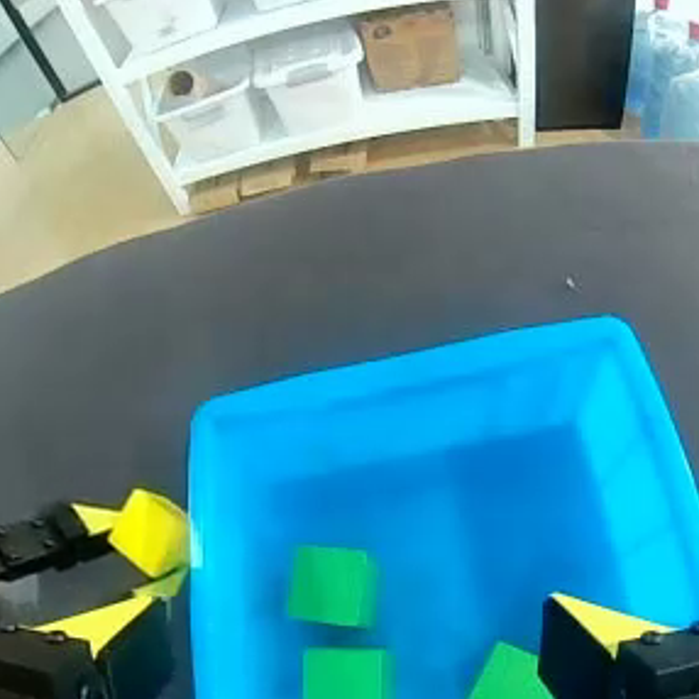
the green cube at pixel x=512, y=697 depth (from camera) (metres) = 0.158
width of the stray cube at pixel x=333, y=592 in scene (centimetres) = 3.2
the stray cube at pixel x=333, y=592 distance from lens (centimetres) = 18.9
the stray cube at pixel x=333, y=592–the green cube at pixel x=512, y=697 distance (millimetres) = 77
